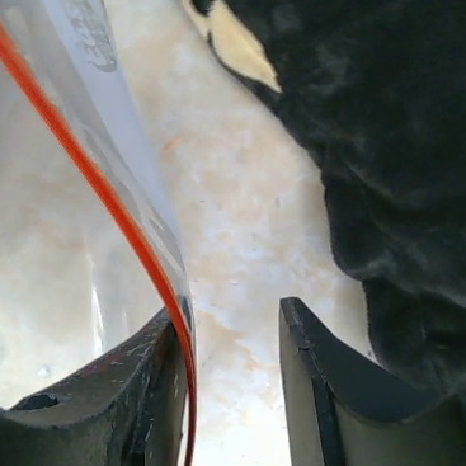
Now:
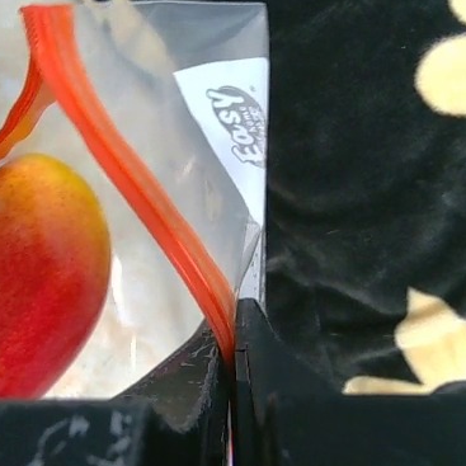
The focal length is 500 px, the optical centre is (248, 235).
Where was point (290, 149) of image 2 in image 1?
[383, 140]
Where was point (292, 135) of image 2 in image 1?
[385, 124]
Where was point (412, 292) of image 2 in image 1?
out of view
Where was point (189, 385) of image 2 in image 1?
on the gripper
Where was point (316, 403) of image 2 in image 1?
on the gripper
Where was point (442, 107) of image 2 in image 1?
out of view
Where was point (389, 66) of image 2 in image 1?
out of view
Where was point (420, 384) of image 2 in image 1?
out of view
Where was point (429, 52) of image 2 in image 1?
out of view
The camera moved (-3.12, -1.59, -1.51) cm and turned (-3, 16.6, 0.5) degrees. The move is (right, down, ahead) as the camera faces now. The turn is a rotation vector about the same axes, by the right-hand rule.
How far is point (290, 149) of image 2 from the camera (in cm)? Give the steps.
Match in image 1: (383, 140)
Lens distortion: small
With the camera's turn undone = (383, 140) rotated by (3, -16.6, -0.5) degrees = (235, 116)
Disparity in x = 235 - 290 = -55 px
Pixels from centre = 235 - 248 = -13 px
Depth = (focal length * move right - pixels from centre * move ahead) / disparity = (500 * (-3.12) - (-13) * (-1.51)) / (-55) = (-1560 - 19.63) / (-55) = -1579.63 / (-55) = 28.7 cm
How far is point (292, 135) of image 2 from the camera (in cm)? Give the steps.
Match in image 1: (385, 124)
Lens distortion: small
With the camera's turn undone = (385, 124) rotated by (3, -16.6, -0.5) degrees = (237, 100)
Disparity in x = 237 - 292 = -55 px
Pixels from centre = 237 - 248 = -11 px
Depth = (focal length * move right - pixels from centre * move ahead) / disparity = (500 * (-3.12) - (-11) * (-1.51)) / (-55) = (-1560 - 16.61) / (-55) = -1576.61 / (-55) = 28.7 cm
